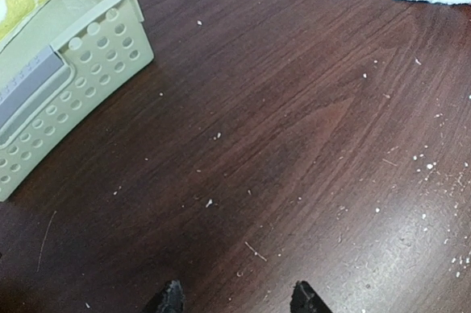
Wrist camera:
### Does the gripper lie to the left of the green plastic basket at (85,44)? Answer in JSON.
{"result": false}

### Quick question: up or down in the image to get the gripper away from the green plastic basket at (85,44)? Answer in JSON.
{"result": "down"}

